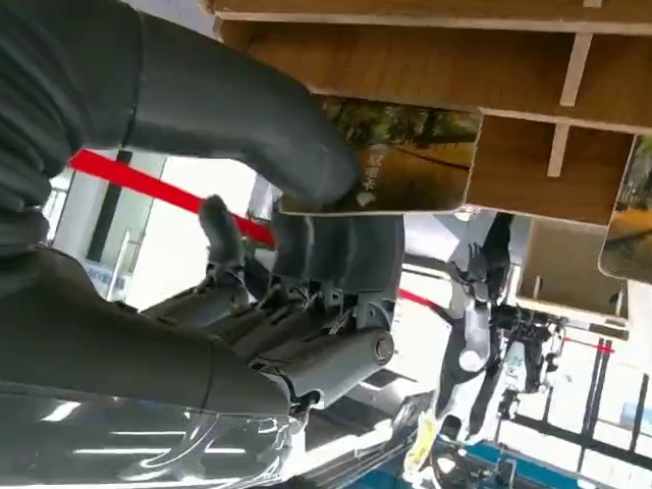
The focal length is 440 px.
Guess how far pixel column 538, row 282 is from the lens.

2.360m

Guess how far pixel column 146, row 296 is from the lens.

3.352m

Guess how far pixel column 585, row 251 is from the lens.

2.304m

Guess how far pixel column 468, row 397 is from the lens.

1.744m

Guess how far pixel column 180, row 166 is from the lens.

3.403m

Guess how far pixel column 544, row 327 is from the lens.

3.991m

